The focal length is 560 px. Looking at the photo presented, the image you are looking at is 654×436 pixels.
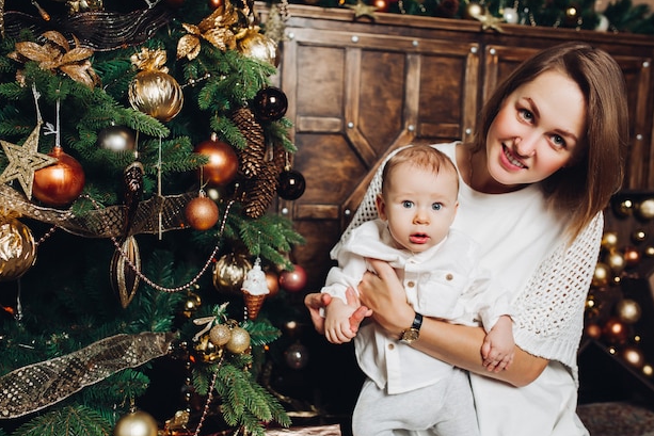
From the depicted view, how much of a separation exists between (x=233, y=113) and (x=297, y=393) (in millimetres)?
1386

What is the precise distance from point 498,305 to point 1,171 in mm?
1279

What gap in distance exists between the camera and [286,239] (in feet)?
6.25

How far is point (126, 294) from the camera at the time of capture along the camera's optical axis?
1.51 metres

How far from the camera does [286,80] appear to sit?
2509 mm

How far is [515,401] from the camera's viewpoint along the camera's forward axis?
1.58 metres

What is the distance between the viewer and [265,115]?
1.64 metres

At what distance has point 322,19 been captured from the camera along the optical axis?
8.23ft

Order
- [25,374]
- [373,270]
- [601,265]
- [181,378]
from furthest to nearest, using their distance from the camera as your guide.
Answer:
1. [601,265]
2. [181,378]
3. [373,270]
4. [25,374]

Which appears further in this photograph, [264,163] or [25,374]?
[264,163]

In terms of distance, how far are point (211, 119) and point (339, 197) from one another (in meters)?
1.15

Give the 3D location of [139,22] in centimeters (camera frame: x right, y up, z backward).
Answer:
(-51, 53, -153)

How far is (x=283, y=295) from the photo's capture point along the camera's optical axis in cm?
225

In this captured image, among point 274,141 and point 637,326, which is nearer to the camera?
point 274,141

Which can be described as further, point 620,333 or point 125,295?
point 620,333

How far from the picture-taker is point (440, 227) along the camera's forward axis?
1438 millimetres

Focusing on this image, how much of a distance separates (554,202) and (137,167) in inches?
47.5

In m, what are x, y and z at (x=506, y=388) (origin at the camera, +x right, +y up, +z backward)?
(0.51, -0.48, -1.59)

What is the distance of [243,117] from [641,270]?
2.05 metres

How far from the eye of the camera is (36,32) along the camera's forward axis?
4.68 ft

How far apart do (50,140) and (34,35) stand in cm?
26

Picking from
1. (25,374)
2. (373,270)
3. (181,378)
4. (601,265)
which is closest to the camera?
(25,374)

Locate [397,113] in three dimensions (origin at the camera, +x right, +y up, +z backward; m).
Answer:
(0.34, 0.50, -2.69)
